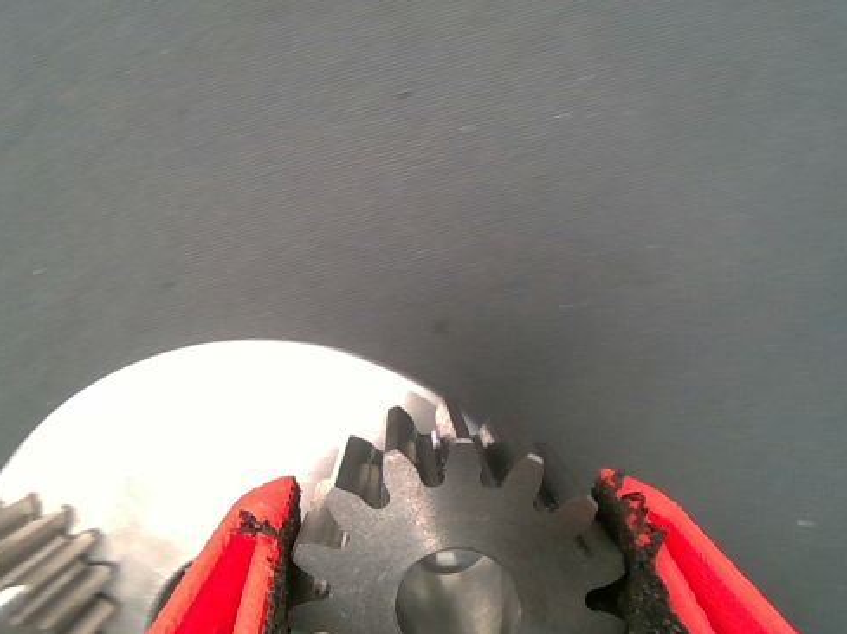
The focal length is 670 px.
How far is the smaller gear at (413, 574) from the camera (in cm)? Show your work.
Actual size ≈ 3.8 cm
Edges: (303, 571), (615, 580)
Apparent size = √((615 − 303)² + (580 − 571)²) = 312 px
Distance = focal length × actual size / apparent size = 670 × 3.8 / 312 = 8.2 cm
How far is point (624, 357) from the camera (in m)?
0.14
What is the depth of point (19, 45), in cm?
14.0
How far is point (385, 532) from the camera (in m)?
0.08
